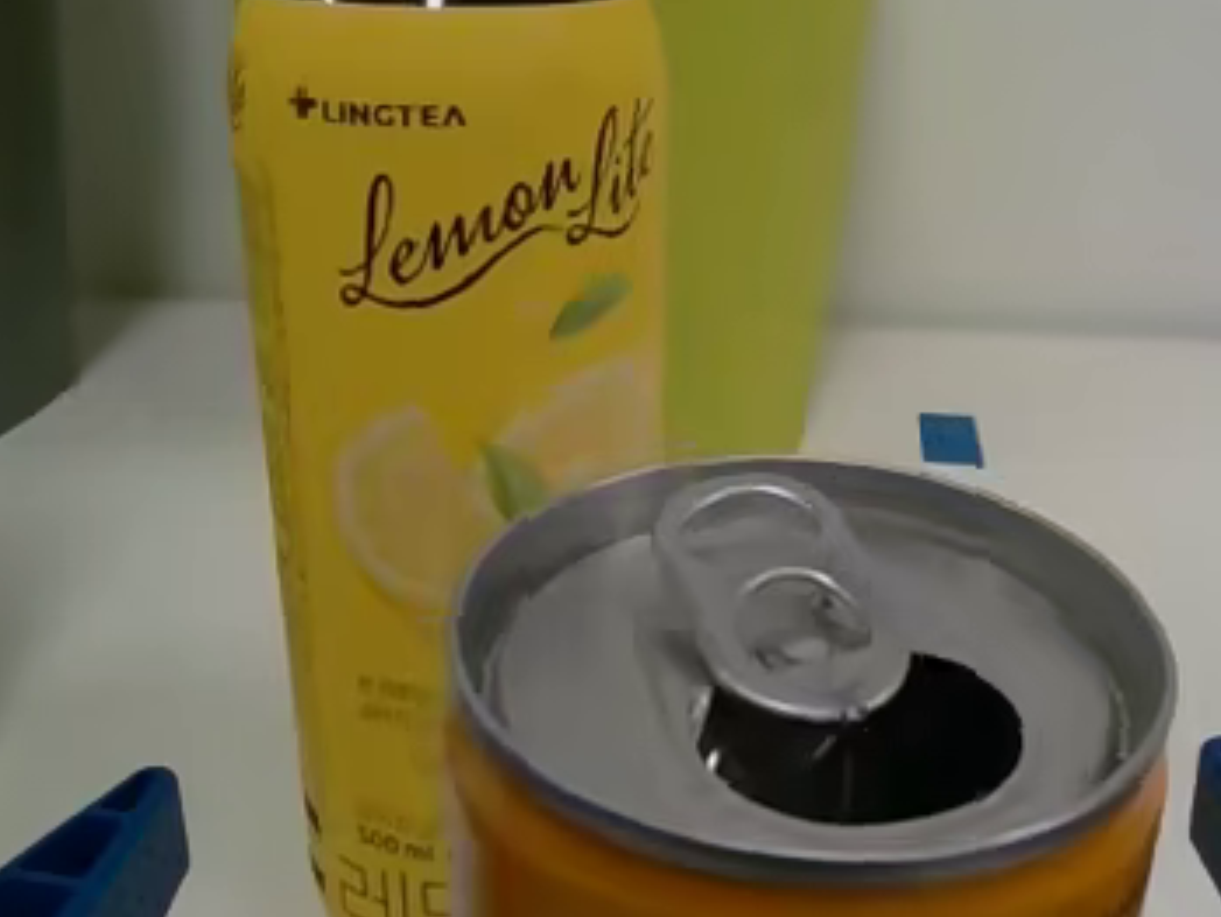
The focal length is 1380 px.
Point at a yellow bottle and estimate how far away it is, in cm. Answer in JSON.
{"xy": [453, 138], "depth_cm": 17.4}
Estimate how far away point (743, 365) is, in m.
0.389
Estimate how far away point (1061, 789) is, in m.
0.084
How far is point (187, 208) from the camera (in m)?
0.530
